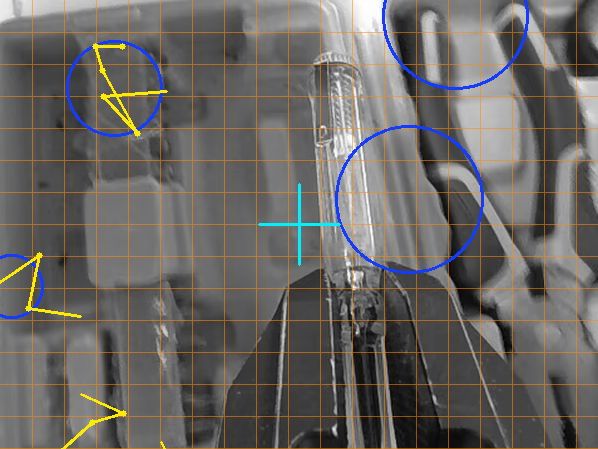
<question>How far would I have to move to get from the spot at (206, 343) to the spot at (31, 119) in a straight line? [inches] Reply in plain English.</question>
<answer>From the spot at (206, 343) to the spot at (31, 119) it is 3.7 inches.</answer>
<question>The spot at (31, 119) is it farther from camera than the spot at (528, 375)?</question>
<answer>Yes</answer>
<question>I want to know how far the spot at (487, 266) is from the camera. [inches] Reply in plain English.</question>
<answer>In this image, the depth of the spot at (487, 266) is roughly 5.6 inches.</answer>
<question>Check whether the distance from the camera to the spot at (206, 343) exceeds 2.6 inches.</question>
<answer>Yes</answer>
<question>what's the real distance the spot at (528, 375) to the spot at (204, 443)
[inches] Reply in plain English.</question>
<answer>A string stretched from the spot at (528, 375) to the spot at (204, 443) would measure 3.7 inches.</answer>
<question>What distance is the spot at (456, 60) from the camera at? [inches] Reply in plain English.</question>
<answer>The depth of the spot at (456, 60) is 6.3 inches.</answer>
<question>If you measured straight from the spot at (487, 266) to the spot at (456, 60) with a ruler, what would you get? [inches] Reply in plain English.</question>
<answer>The actual distance between the spot at (487, 266) and the spot at (456, 60) is close to 2.7 inches.</answer>
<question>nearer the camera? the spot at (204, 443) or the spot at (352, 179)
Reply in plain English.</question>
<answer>Of the spot at (204, 443) and the spot at (352, 179), nearest the camera position is the spot at (352, 179).</answer>
